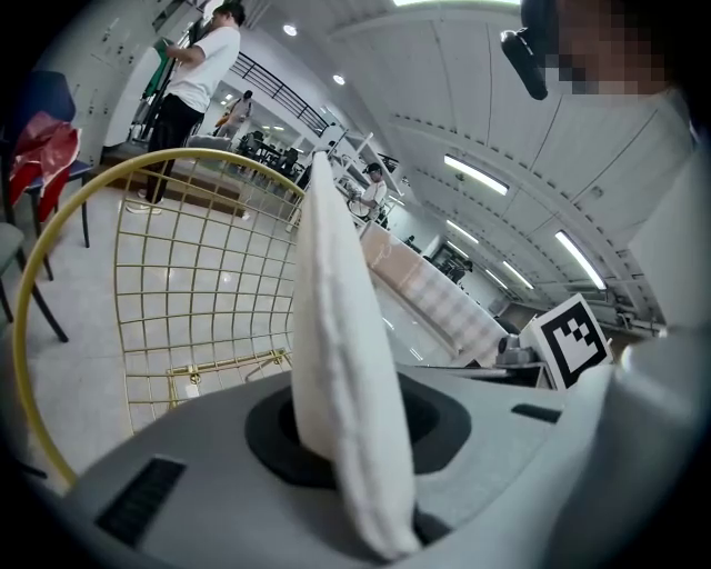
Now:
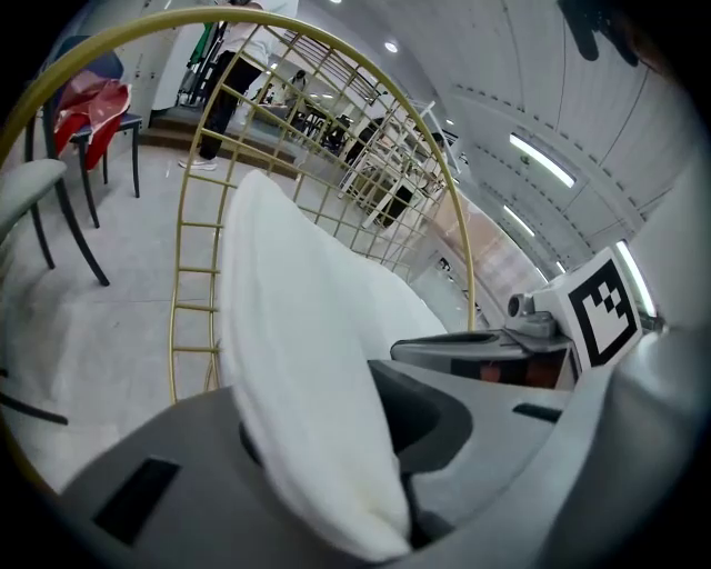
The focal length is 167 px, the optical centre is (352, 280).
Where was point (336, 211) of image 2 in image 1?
[281, 249]
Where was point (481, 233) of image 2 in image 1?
[402, 263]
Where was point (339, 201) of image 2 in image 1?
[287, 236]
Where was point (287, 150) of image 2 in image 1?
[234, 187]
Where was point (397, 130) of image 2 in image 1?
[339, 162]
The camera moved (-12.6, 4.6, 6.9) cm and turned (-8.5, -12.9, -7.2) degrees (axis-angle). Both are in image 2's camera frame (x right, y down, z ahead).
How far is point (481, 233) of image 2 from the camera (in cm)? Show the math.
Same point in image 1: (402, 263)
Lens distortion: too large to triangulate
Estimated depth ≈ 54.7 cm
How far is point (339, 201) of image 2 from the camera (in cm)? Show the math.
Same point in image 1: (287, 236)
Lens distortion: small
Corrected for the turn = (287, 236) rotated by (8.5, 12.9, 7.2) degrees = (333, 206)
Parallax in x = 333 - 339 = -6 px, too small to triangulate
Estimated depth ≈ 216.9 cm
